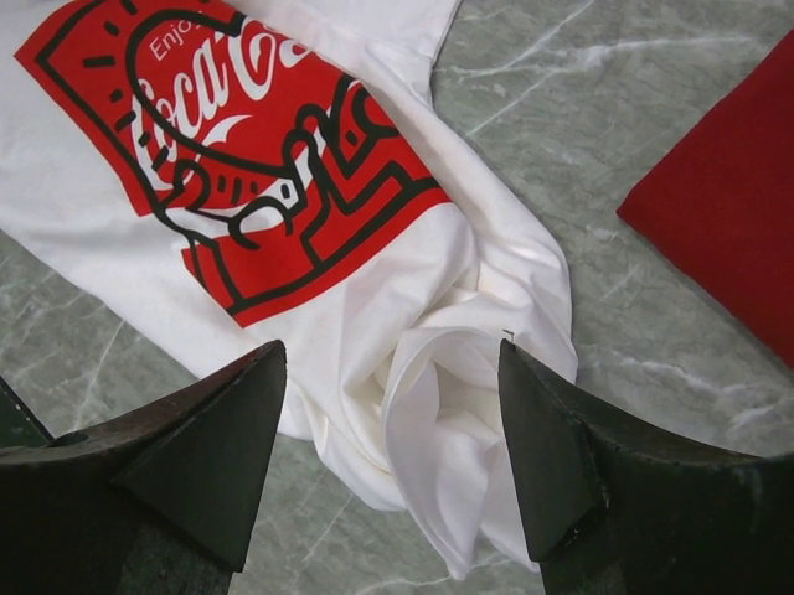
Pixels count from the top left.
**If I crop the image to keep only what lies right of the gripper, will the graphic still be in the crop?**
no

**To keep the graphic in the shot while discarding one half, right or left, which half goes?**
right

